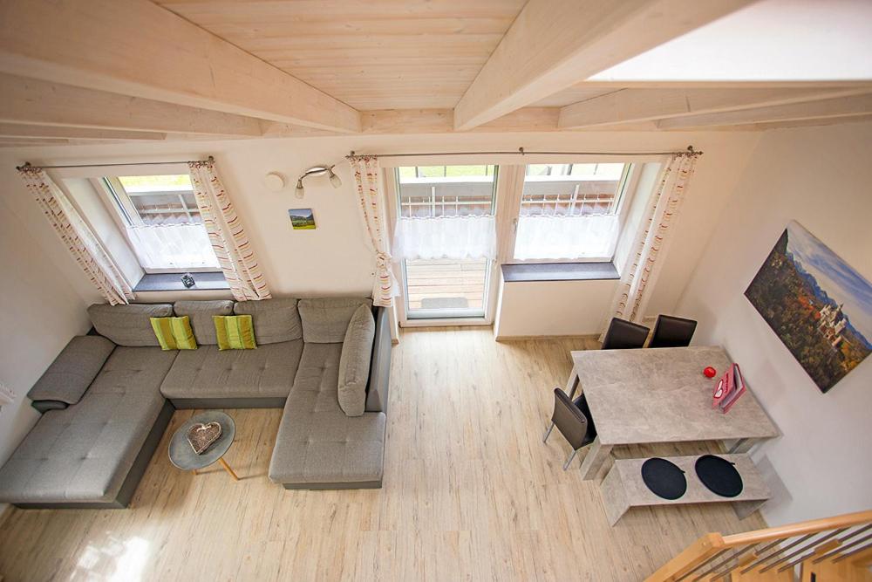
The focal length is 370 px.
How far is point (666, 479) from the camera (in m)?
2.548
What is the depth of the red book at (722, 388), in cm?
262.3
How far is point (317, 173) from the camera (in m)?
2.812
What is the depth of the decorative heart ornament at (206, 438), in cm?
277.9
